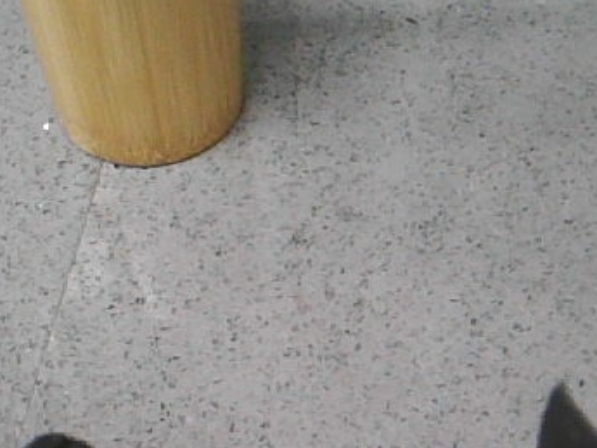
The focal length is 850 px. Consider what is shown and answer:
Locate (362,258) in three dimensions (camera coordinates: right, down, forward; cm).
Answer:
(2.4, 1.3, 32.2)

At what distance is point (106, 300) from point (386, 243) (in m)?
0.107

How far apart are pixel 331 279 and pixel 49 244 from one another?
109 mm

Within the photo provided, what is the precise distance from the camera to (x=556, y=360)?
0.296m

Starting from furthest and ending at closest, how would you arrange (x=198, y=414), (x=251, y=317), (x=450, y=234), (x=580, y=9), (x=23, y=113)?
1. (x=580, y=9)
2. (x=23, y=113)
3. (x=450, y=234)
4. (x=251, y=317)
5. (x=198, y=414)

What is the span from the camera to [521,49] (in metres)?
0.389

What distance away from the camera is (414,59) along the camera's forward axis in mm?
385

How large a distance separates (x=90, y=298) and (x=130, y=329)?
0.82 inches

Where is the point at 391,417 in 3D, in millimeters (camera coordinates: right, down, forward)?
(31, 65, 284)

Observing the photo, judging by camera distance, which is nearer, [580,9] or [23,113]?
[23,113]

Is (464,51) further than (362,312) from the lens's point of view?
Yes

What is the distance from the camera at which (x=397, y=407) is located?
0.939 ft

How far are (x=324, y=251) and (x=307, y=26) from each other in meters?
0.126

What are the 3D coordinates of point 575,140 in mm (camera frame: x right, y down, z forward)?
(115, -34, 356)

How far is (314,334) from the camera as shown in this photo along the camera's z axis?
30.3 cm

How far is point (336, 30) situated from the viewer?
0.397 m

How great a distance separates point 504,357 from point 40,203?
0.614ft

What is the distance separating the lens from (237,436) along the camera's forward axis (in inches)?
11.05

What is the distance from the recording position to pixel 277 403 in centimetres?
28.7

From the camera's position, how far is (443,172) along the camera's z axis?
346 millimetres

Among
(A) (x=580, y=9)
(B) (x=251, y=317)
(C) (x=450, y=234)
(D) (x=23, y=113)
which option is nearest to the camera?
(B) (x=251, y=317)

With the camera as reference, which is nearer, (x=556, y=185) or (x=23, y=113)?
(x=556, y=185)

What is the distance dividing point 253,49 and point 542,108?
0.426ft
